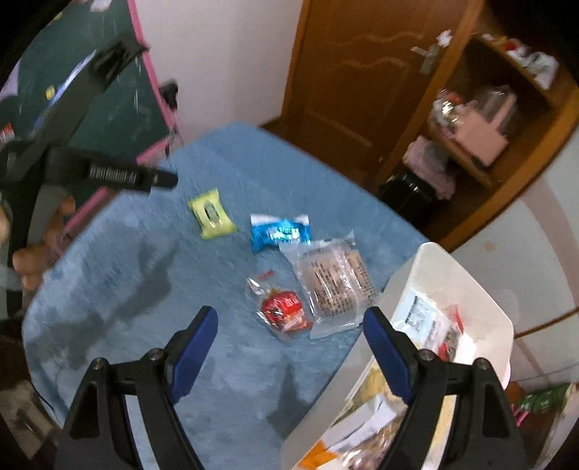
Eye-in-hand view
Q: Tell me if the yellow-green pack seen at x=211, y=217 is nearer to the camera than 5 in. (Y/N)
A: N
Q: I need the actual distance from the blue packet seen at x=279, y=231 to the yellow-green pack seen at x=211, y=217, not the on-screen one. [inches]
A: ~4 in
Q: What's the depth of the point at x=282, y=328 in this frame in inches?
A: ~9 in
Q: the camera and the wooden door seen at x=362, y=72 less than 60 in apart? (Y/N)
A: Y
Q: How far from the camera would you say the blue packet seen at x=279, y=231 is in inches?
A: ~11 in
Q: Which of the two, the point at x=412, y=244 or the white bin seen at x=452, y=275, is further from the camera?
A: The point at x=412, y=244
